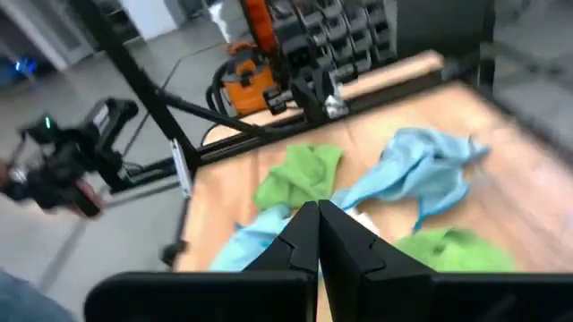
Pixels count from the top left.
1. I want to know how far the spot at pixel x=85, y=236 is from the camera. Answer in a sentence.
The picture puts the spot at pixel x=85, y=236 at a depth of 211 centimetres.
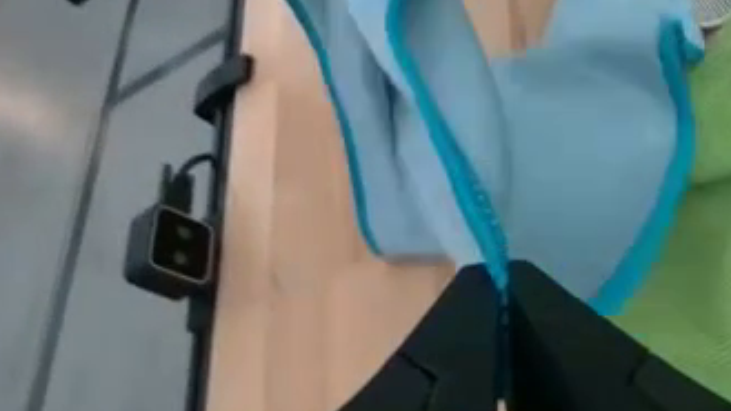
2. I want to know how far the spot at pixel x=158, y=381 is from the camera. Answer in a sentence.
The picture puts the spot at pixel x=158, y=381 at a depth of 178 centimetres.
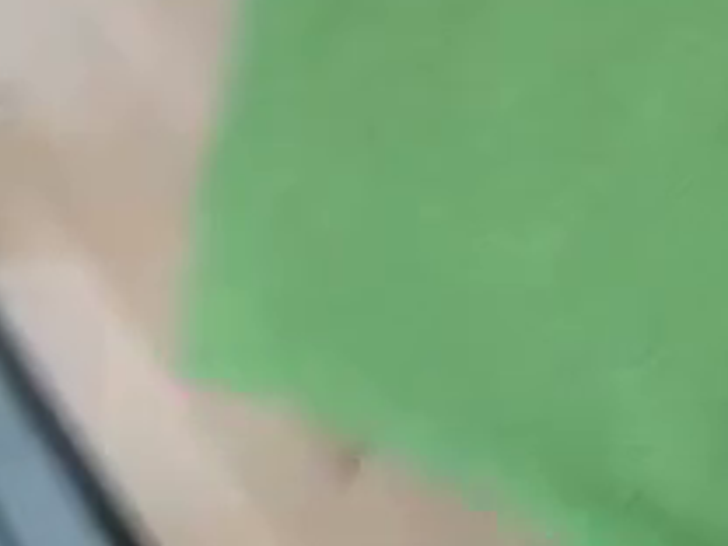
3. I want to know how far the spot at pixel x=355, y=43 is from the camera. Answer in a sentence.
The picture puts the spot at pixel x=355, y=43 at a depth of 21 centimetres.
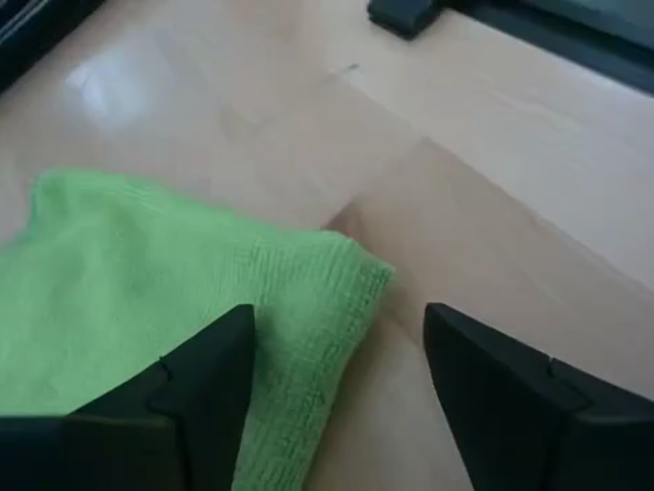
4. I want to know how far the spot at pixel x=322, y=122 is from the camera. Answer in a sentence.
The picture puts the spot at pixel x=322, y=122 at a depth of 16 centimetres.
